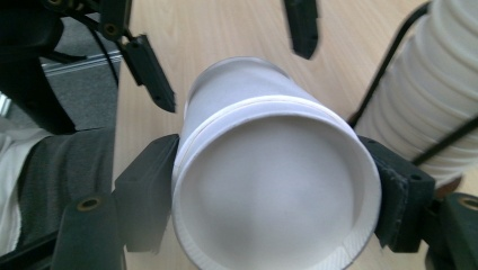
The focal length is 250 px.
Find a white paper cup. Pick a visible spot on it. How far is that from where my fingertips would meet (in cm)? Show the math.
Where the fingertips would meet: pixel (257, 148), depth ≈ 11.2 cm
White paper cup: pixel (276, 182), depth ≈ 7.3 cm
Ahead = object depth - fingertip depth = 7.3 - 11.2 = -3.9 cm
Right of the fingertips ≈ 0.3 cm
Down from the fingertips ≈ 0.8 cm
Straight-line distance = √(ahead² + right² + down²) = √((-3.9)² + 0.3² + 0.8²) = 4.0 cm
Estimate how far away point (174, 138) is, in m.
0.09
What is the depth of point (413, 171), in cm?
7.2
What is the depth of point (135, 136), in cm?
26.8
